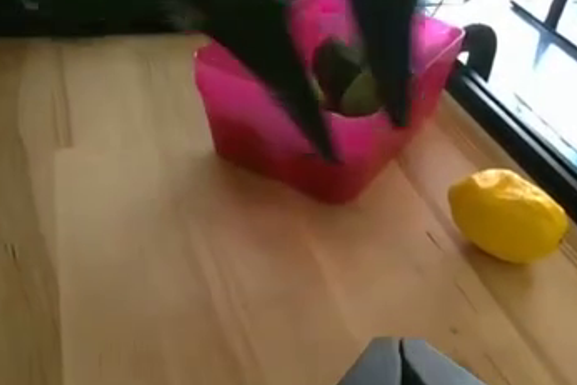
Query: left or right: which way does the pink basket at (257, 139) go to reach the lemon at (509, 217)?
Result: right
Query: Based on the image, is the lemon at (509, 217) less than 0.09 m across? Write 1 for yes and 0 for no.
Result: 1
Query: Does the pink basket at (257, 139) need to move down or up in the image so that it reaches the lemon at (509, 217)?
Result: down
